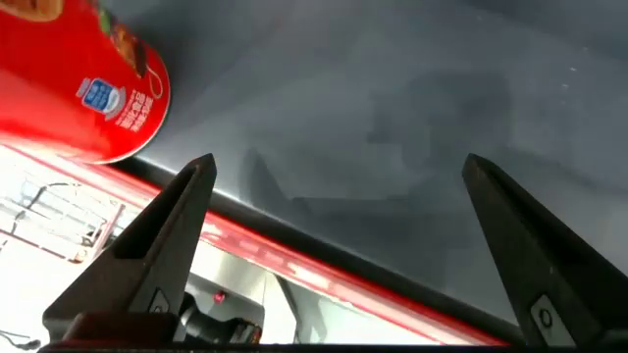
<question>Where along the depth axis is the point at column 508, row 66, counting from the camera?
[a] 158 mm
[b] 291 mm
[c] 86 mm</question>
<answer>a</answer>
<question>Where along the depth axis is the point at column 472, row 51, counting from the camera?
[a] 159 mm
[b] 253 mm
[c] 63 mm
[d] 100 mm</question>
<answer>a</answer>
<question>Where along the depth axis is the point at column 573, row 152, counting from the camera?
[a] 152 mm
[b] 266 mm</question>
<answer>a</answer>
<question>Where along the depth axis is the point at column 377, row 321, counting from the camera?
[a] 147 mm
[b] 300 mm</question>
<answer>a</answer>
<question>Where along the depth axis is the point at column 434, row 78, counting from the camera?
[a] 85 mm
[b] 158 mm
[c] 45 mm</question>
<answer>b</answer>
